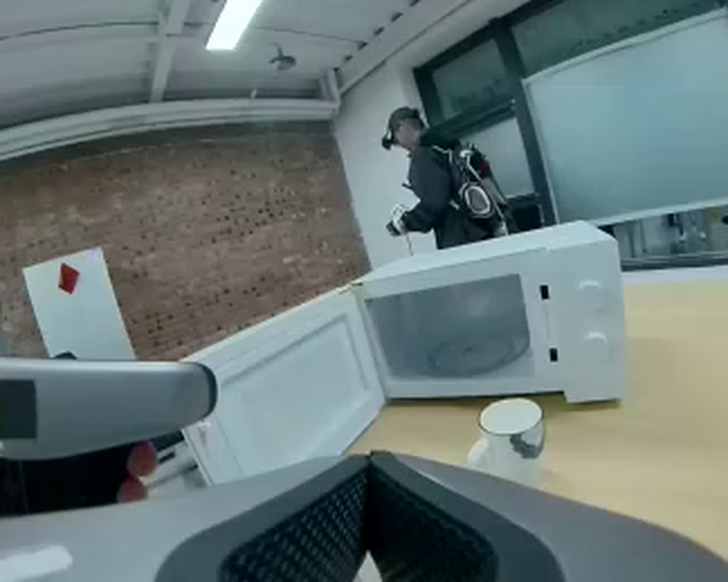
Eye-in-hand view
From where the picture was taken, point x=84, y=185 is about 7.6 feet away.
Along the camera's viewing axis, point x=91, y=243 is 7.8 feet out.
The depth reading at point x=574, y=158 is 7.2 feet.
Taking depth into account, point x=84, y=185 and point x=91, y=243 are 1.6 feet apart.
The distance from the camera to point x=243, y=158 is 10.3 feet.
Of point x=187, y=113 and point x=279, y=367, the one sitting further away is point x=187, y=113.
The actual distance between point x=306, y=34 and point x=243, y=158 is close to 4.2 feet.
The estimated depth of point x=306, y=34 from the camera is 8.2 feet.
